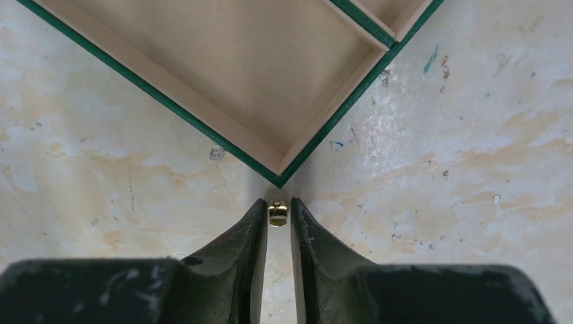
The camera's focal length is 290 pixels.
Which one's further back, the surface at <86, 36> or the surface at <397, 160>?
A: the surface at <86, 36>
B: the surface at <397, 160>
B: the surface at <397, 160>
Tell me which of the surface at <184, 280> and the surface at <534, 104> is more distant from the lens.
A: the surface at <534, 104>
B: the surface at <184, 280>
A: the surface at <534, 104>
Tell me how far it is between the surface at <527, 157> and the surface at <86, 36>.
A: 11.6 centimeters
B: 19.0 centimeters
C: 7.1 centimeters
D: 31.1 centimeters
B: 19.0 centimeters
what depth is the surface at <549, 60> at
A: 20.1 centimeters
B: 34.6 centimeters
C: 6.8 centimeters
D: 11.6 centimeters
D: 11.6 centimeters
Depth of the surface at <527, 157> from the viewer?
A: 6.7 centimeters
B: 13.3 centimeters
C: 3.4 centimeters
B: 13.3 centimeters
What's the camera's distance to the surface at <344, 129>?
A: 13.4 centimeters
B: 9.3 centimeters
A: 13.4 centimeters
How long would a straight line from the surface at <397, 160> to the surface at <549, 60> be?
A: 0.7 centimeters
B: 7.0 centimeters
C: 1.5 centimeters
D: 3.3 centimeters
B: 7.0 centimeters
